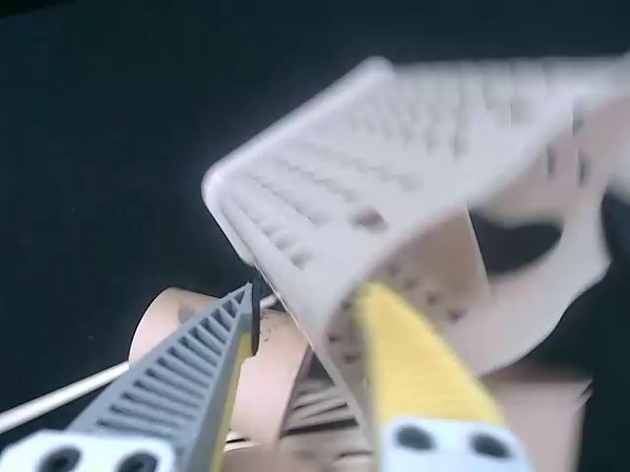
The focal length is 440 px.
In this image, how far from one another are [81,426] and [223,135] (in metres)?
0.269

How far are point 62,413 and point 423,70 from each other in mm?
341

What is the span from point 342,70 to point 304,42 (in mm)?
36

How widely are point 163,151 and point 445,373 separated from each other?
277 mm

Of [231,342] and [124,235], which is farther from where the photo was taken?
[124,235]

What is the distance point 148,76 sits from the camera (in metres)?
0.331

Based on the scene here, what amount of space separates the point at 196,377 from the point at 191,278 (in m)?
0.217

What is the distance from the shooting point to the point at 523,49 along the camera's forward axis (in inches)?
13.31

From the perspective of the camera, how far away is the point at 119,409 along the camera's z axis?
8.3 cm

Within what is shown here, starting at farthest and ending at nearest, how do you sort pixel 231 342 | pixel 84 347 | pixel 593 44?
pixel 593 44 → pixel 84 347 → pixel 231 342

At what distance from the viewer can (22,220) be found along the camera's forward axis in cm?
30.6

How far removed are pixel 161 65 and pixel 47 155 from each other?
0.104 m

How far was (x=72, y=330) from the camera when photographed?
0.291 m

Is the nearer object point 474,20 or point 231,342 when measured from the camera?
point 231,342

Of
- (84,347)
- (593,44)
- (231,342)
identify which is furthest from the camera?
(593,44)

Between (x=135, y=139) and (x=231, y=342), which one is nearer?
(x=231, y=342)

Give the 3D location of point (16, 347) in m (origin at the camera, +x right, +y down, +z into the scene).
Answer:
(-0.194, 0.071, 0.288)

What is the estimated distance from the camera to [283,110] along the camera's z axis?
32.6 centimetres

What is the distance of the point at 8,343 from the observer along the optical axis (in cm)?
28.9

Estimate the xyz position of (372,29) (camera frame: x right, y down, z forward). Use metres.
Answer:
(0.043, -0.159, 0.340)

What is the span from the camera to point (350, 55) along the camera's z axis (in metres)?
0.336

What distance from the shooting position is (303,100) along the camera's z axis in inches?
12.91

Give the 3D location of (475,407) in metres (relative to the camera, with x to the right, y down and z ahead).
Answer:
(0.030, 0.032, 0.084)
